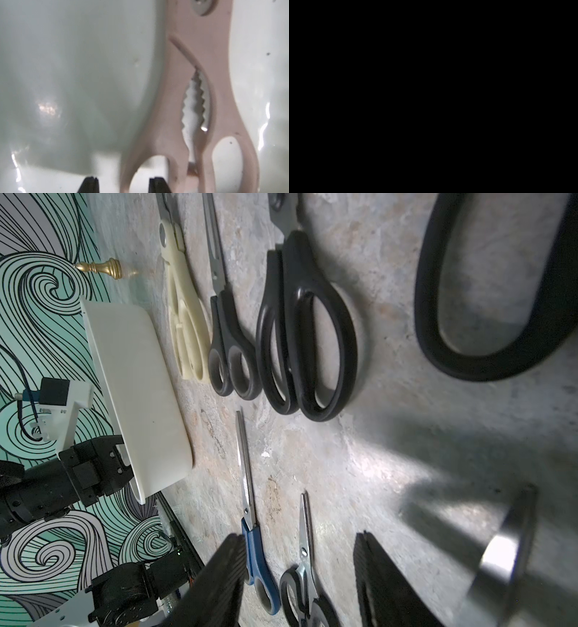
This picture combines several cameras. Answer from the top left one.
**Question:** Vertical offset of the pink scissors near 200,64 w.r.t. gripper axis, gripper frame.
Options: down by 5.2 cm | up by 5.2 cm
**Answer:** up by 5.2 cm

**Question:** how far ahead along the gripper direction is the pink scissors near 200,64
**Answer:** 1.5 cm

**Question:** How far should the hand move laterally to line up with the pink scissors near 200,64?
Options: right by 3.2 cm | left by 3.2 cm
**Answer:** right by 3.2 cm

